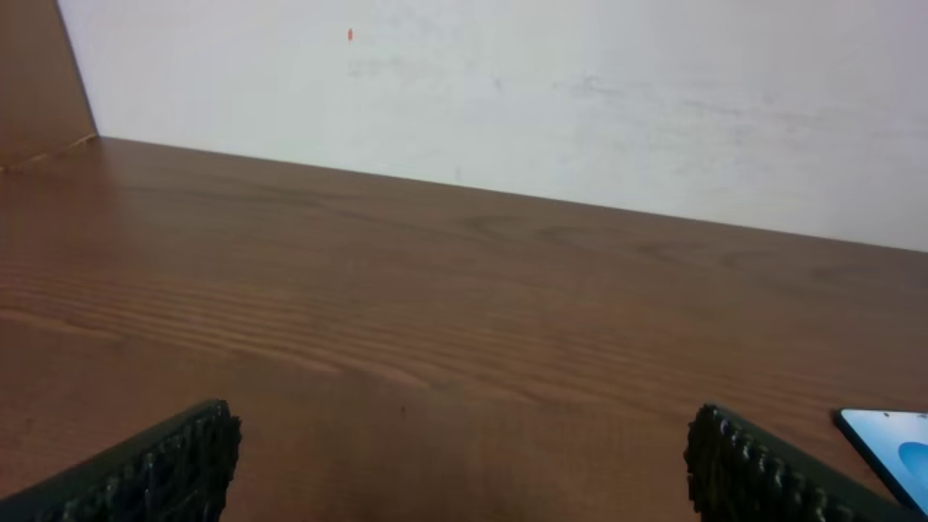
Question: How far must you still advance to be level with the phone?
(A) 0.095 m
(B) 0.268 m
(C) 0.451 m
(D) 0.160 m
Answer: (D)

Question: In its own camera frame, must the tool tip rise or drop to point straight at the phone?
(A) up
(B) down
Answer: (B)

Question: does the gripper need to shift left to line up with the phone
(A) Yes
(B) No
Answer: (B)

